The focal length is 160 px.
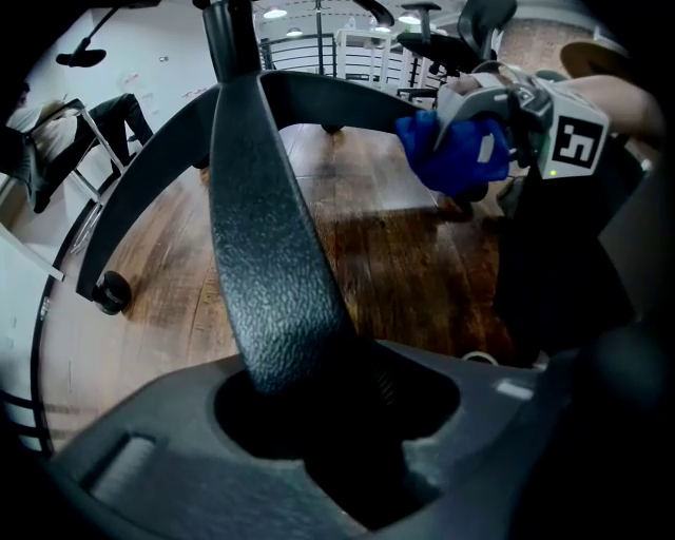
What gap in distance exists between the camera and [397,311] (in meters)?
0.150

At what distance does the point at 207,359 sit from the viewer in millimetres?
125

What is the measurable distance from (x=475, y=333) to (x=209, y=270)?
32.5 centimetres

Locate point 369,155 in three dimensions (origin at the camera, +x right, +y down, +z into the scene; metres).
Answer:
(0.073, -0.234, 0.293)

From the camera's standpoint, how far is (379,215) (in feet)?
0.685

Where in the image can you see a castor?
(110, 294)

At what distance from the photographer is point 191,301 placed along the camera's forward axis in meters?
0.153

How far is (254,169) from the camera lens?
0.065 meters

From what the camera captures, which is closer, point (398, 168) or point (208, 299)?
point (208, 299)

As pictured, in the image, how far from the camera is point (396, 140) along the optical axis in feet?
1.116

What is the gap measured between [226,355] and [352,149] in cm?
42.2

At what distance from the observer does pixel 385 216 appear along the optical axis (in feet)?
0.683

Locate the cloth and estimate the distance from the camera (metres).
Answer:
[452,152], 0.121 metres

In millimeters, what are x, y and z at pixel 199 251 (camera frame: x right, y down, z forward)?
(-192, -20, 186)

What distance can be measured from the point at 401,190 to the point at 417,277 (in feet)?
0.512

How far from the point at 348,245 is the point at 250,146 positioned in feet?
0.459

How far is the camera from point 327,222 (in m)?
0.204

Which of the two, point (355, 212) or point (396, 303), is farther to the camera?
point (355, 212)

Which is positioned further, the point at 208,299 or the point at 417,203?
the point at 417,203
